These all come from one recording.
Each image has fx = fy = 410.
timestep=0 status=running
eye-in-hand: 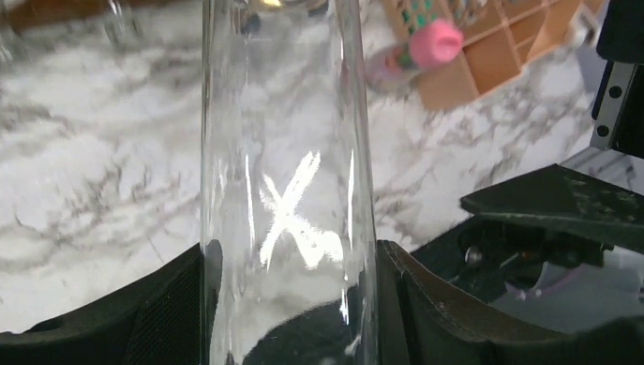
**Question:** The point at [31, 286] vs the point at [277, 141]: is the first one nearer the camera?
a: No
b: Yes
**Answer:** a

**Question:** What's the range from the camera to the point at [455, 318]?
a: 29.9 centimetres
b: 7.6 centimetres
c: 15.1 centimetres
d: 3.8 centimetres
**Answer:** b

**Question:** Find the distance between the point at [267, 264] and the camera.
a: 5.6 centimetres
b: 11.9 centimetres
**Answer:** b

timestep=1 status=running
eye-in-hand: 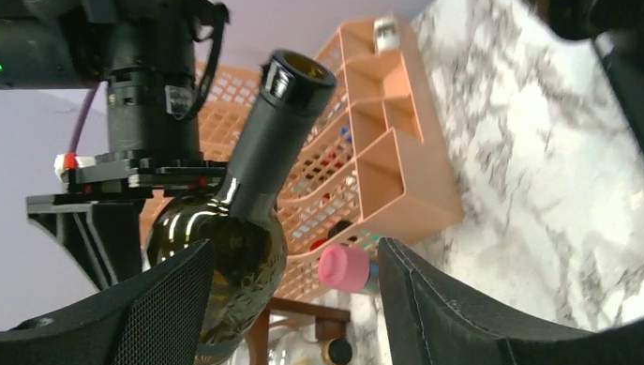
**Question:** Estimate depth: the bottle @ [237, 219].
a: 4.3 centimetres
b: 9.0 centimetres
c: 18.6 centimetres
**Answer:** c

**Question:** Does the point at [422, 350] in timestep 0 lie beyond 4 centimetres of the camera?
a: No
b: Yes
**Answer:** b

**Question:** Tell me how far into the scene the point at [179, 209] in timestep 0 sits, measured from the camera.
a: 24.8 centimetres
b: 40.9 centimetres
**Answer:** b

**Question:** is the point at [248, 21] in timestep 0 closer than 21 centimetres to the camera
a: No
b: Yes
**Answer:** b

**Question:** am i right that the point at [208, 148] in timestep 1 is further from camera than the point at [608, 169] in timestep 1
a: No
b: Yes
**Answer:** b

